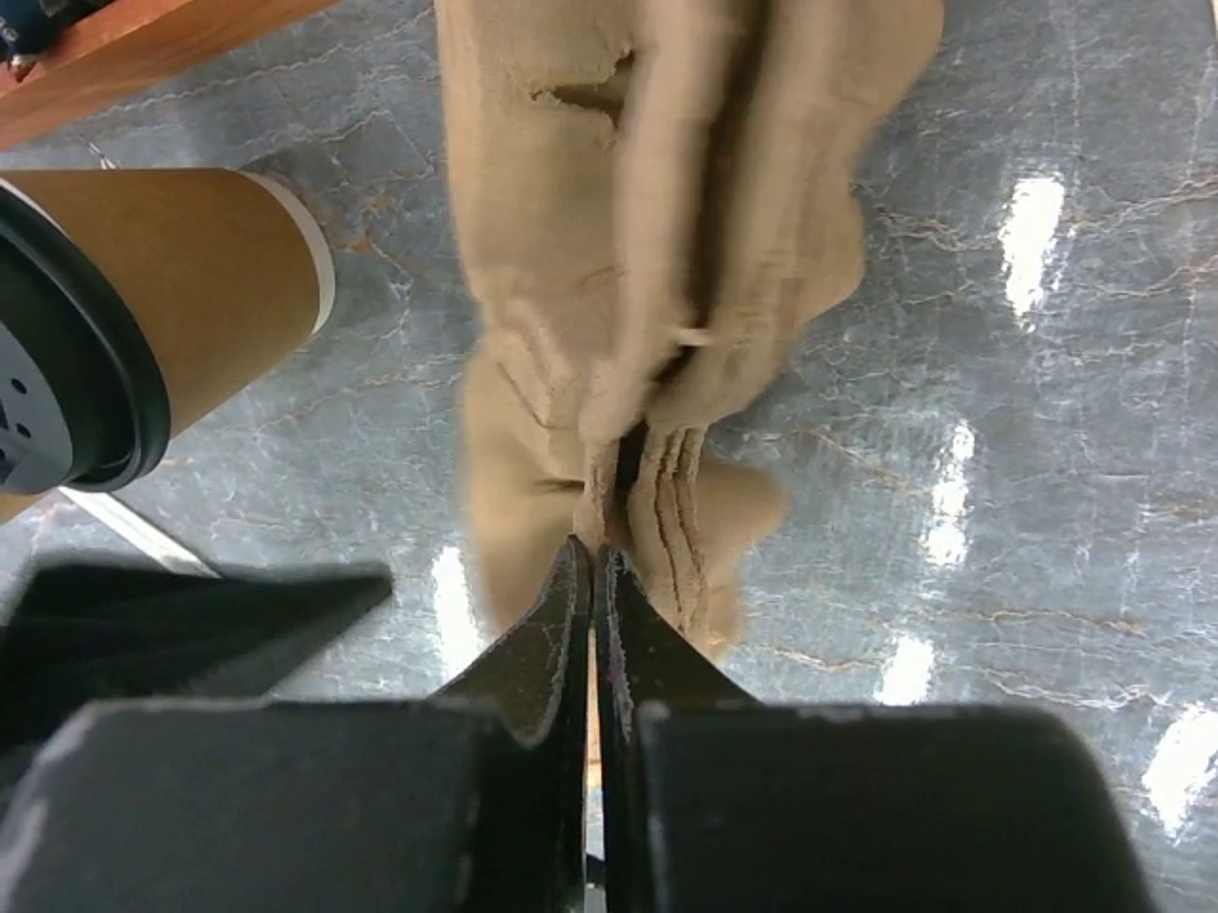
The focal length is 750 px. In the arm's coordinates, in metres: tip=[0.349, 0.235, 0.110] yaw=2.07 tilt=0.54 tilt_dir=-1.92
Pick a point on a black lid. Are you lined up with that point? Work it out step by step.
Black lid: at (82, 385)
Where the gripper would land: (713, 392)
Offset right in the image ≈ -0.130 m
Offset up in the image ≈ 0.022 m
Image right, in the arm's axes = (cos(yaw), sin(yaw)) = (cos(2.07), sin(2.07)) = (-0.479, 0.878)
Image up, in the arm's axes = (-sin(yaw), cos(yaw)) = (-0.878, -0.479)
Move = offset right × image right + offset up × image up = -0.130 × (-0.479, 0.878) + 0.022 × (-0.878, -0.479) = (0.043, -0.125) m
Target = tip + move = (0.349, 0.235) + (0.043, -0.125) = (0.392, 0.110) m
Length of the move = √(0.043² + (-0.125)²) = 0.132 m
Lined up (within 0.02 m)? 0.132 ≥ 0.02, so no
